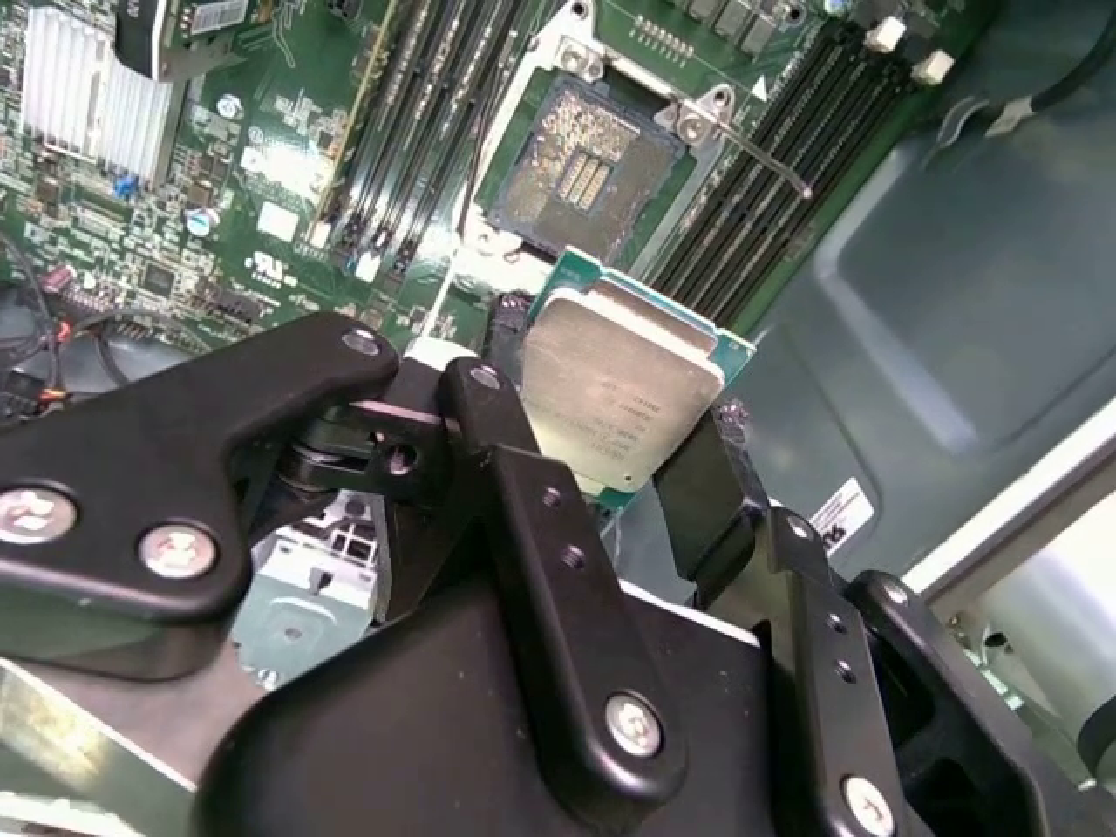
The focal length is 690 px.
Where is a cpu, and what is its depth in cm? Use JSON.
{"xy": [619, 389], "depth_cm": 14.7}
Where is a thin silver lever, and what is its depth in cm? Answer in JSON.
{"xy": [768, 161], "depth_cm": 24.5}
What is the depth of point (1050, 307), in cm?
16.5
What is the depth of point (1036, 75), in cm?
19.7
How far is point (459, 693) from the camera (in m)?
0.065
